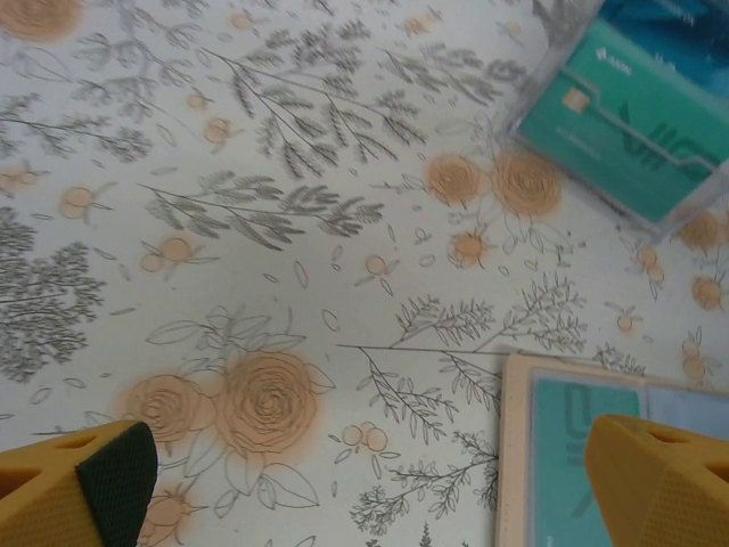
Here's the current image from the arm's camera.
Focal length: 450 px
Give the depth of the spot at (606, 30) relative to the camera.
Around 20.8cm.
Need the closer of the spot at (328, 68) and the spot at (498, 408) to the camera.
The spot at (498, 408).
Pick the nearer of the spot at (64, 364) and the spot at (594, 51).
The spot at (64, 364).
